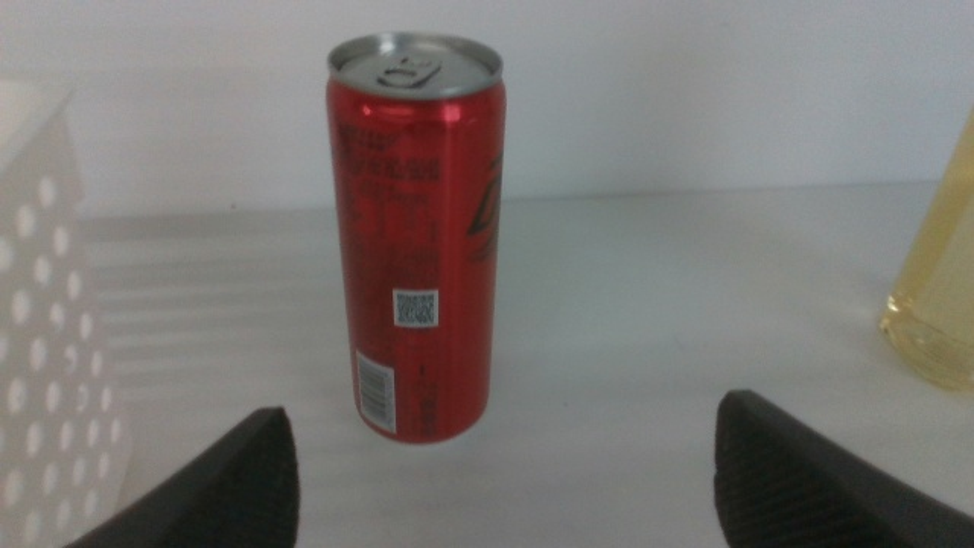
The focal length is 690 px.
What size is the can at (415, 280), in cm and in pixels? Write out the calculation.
Real span ≈ 14.8 cm
Edges: (415, 34), (415, 442)
Span in the image = 442 − 34 = 408 px
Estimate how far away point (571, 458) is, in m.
0.282
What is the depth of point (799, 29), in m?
0.420
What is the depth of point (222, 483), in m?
0.090
